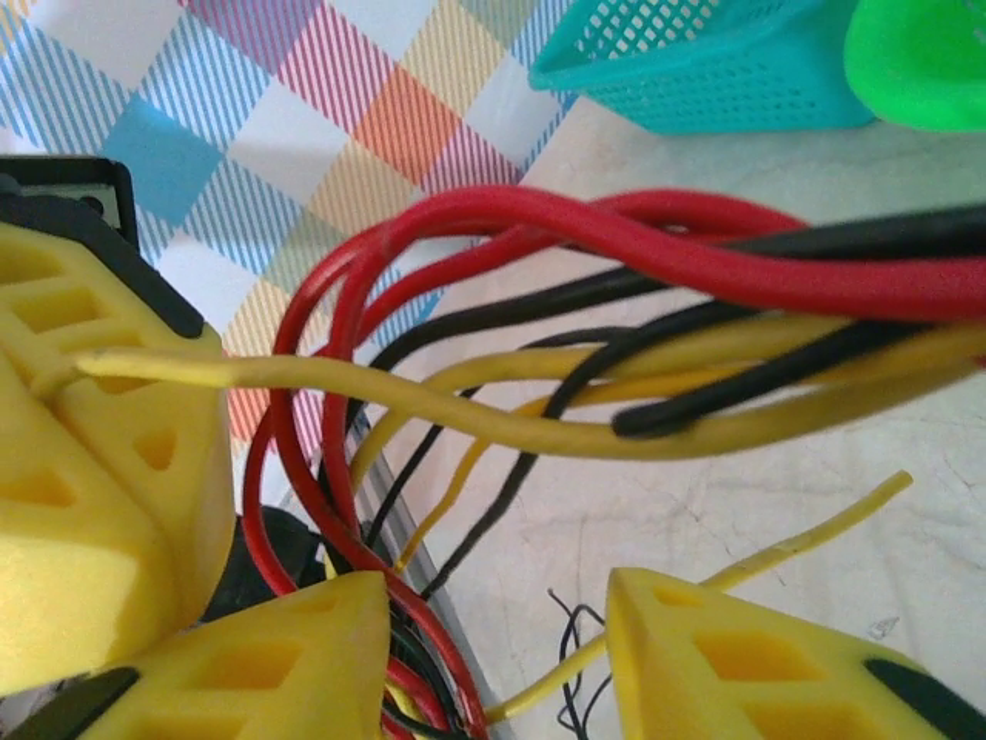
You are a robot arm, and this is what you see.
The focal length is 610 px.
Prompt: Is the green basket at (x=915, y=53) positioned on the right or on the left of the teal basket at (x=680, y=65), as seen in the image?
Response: Right

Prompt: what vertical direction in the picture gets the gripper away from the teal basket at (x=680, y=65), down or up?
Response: Down

